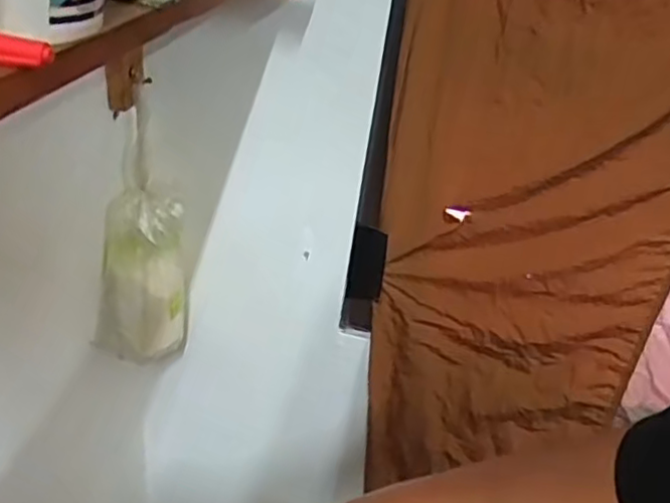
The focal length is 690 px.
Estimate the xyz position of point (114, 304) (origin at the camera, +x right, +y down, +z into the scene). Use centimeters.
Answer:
(-27.9, 6.7, 86.9)

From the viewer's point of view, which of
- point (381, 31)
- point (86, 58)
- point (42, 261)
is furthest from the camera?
point (42, 261)

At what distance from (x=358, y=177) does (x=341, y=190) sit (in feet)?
0.094

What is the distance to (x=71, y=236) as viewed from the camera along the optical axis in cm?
81.6

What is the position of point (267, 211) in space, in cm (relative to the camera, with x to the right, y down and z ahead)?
(-8.8, -5.2, 89.3)

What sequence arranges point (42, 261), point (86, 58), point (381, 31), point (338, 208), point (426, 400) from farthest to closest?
point (426, 400) → point (338, 208) → point (42, 261) → point (381, 31) → point (86, 58)

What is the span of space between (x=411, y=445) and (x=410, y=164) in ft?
1.395

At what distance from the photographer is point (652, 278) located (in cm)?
80.1

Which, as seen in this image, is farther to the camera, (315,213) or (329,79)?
(315,213)

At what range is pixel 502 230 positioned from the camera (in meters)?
0.817

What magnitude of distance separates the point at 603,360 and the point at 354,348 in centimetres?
32.7

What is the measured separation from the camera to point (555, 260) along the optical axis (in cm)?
81.8

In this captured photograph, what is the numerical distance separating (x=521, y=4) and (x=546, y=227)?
0.845 ft

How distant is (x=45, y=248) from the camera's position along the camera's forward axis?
2.591ft

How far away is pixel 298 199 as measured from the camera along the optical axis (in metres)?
0.878

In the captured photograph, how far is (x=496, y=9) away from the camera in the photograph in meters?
0.617

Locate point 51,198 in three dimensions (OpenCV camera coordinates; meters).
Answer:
(-0.324, -0.060, 0.785)

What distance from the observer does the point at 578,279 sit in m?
0.821

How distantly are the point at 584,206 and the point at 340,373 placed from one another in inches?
15.92

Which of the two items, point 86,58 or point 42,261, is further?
point 42,261

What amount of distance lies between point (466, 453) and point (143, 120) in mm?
638

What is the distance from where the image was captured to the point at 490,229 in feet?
2.701
